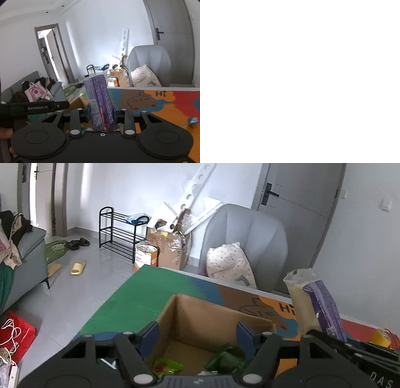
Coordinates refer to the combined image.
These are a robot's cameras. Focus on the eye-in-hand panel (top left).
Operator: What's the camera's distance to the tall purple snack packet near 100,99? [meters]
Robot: 0.126 meters, roughly.
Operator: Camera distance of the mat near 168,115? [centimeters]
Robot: Around 26.1 centimeters.
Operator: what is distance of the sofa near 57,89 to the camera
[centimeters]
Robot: Somewhere near 157.2 centimeters.
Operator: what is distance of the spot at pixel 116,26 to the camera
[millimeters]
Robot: It's 1709 millimeters away.
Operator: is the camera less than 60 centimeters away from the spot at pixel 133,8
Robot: No
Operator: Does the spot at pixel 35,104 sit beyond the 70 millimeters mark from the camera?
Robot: Yes
